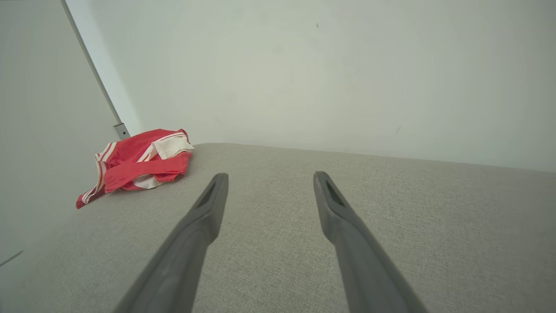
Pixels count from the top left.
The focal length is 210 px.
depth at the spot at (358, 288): 6cm
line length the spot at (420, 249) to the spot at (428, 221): 4cm
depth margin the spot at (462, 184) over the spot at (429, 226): 5cm
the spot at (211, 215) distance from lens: 9cm
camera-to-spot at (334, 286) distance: 19cm
